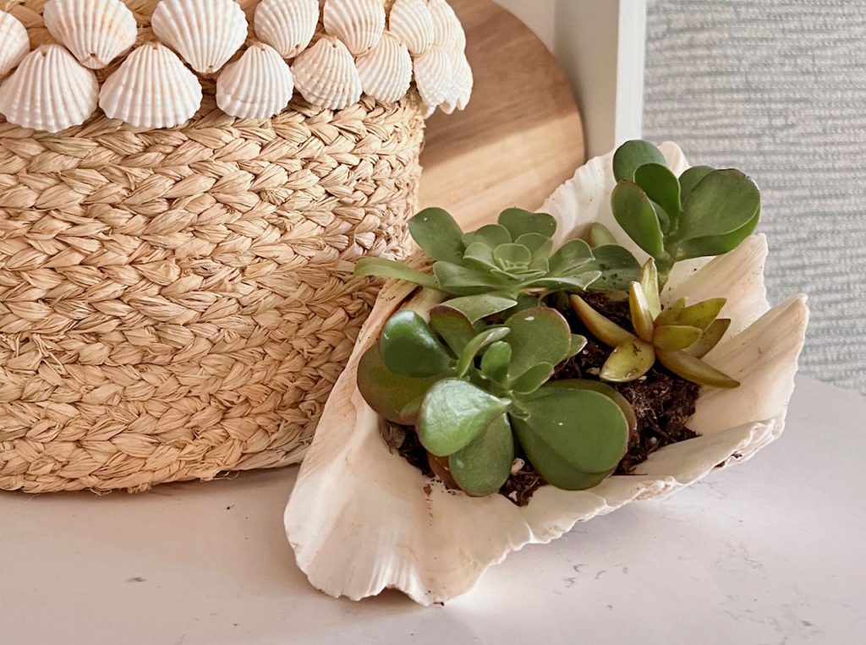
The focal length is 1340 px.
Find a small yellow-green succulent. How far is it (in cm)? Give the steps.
Location: (659, 334)
Endpoints: (574, 310), (738, 385)
Size in pixels = √((738 - 574)² + (385 - 310)²) = 180 px
Real size ≈ 7.3 cm
Distance from the camera = focal length × real size / size in pixels = 1340 × 7.3 / 180 = 54.3 cm
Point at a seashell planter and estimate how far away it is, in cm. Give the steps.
Location: (467, 533)
Endpoints: (298, 554), (800, 299)
Size in pixels = √((800 - 298)² + (554 - 299)²) = 563 px
Real size ≈ 21.8 cm
Distance from the camera = focal length × real size / size in pixels = 1340 × 21.8 / 563 = 51.9 cm
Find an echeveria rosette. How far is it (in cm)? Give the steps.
Location: (506, 258)
Endpoints: (360, 260), (638, 265)
Size in pixels = √((638 - 360)² + (265 - 260)²) = 278 px
Real size ≈ 11.6 cm
Distance from the camera = focal length × real size / size in pixels = 1340 × 11.6 / 278 = 55.9 cm
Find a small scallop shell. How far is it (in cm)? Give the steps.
Location: (151, 90)
Endpoints: (100, 93), (201, 86)
Size in pixels = √((201 - 100)² + (93 - 86)²) = 101 px
Real size ≈ 3.8 cm
Distance from the camera = focal length × real size / size in pixels = 1340 × 3.8 / 101 = 50.4 cm
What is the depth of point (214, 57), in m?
0.502
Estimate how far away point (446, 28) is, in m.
0.576
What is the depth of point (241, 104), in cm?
51.5
